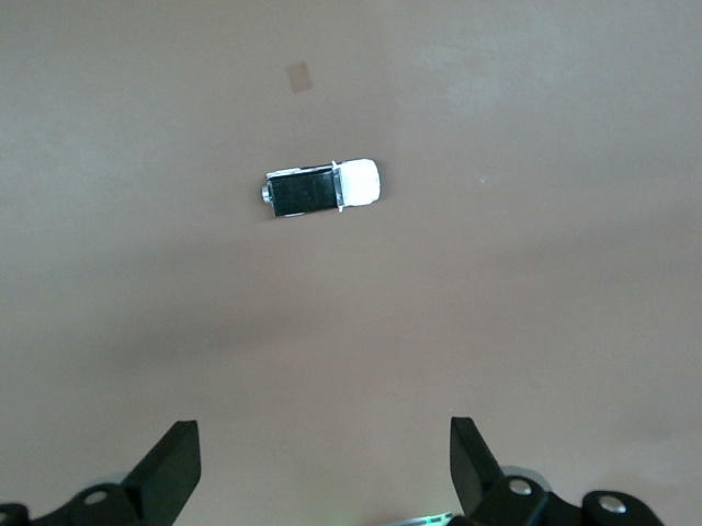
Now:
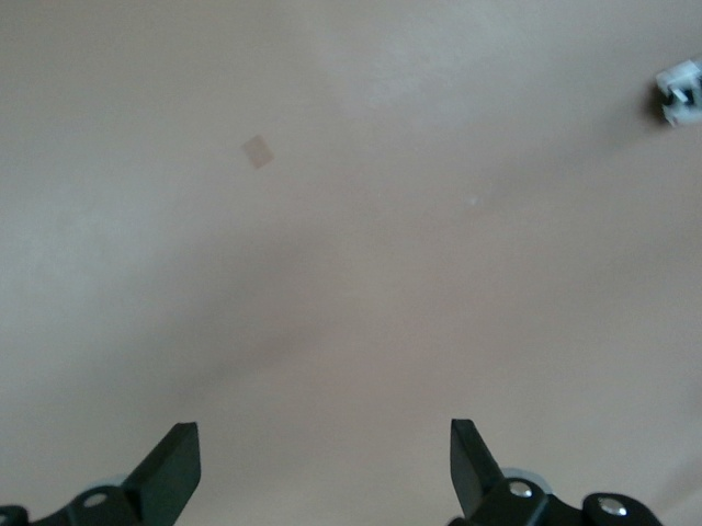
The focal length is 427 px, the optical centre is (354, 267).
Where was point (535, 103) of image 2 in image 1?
[561, 105]
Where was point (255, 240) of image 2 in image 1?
[273, 161]
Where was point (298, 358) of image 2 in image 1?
[282, 287]
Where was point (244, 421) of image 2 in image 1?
[212, 336]
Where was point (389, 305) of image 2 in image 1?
[381, 258]
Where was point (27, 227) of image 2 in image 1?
[57, 86]
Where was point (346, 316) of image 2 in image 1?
[338, 257]
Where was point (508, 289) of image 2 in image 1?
[493, 273]
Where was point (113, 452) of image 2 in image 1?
[75, 334]
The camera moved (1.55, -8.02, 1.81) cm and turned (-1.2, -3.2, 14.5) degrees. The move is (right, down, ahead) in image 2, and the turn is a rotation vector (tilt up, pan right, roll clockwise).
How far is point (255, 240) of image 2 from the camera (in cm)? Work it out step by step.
In image 1: (273, 161)
Lens distortion: small
With the camera's turn undone = (273, 161) rotated by (1.2, 3.2, -14.5) degrees = (272, 173)
Parallax in y = 173 - 240 = -67 px
Pixels from centre = 173 - 267 = -94 px
Depth = (focal length × move down - pixels from centre × move ahead) / parallax = (427 × (-8.02) - (-94) × 1.81) / (-67) = (-3424.54 - (-170.14)) / (-67) = -3254.4 / (-67) = 48.6 cm
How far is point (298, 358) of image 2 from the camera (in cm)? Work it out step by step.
In image 1: (282, 287)
Lens distortion: small
With the camera's turn undone = (282, 287) rotated by (1.2, 3.2, -14.5) degrees = (312, 292)
Parallax in y = 292 - 358 = -66 px
Pixels from centre = 292 - 267 = 25 px
Depth = (focal length × move down - pixels from centre × move ahead) / parallax = (427 × (-8.02) - 25 × 1.81) / (-66) = (-3424.54 - 45.25) / (-66) = -3469.79 / (-66) = 52.6 cm
